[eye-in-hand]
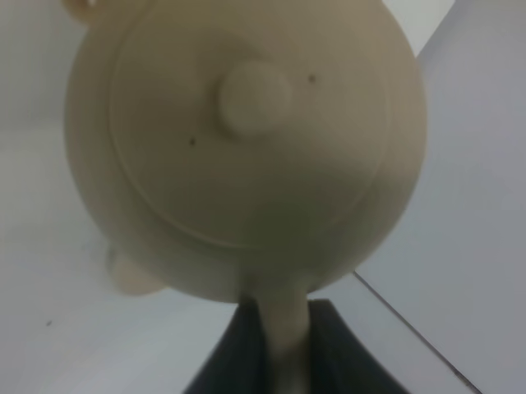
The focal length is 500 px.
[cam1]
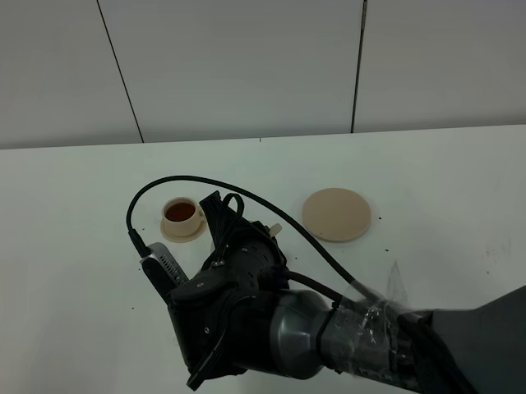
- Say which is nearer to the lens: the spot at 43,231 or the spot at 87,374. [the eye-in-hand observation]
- the spot at 43,231
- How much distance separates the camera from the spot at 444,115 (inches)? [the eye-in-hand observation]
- approx. 19.5 inches
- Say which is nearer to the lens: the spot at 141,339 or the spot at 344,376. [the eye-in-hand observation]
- the spot at 344,376
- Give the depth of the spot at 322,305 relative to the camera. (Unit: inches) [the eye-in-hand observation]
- approx. 4.4 inches
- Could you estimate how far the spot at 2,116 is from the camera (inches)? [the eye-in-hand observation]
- approx. 6.5 inches
